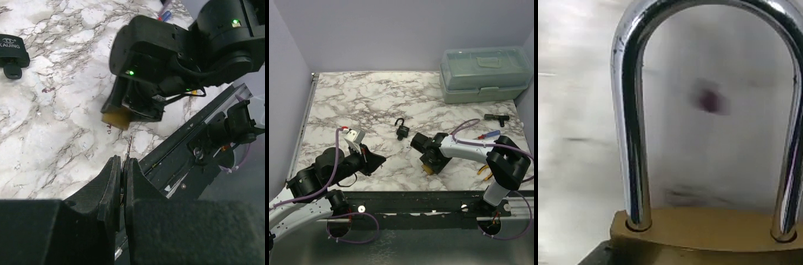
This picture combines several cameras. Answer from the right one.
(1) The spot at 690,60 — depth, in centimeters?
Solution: 12.2 cm
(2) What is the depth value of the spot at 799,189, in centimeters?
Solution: 11.7 cm
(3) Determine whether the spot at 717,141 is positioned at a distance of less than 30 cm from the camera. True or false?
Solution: true
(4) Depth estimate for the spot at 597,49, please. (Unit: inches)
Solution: 4.9 in
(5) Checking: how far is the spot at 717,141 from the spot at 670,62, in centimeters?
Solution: 2.5 cm
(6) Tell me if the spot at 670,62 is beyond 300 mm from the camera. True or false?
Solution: false
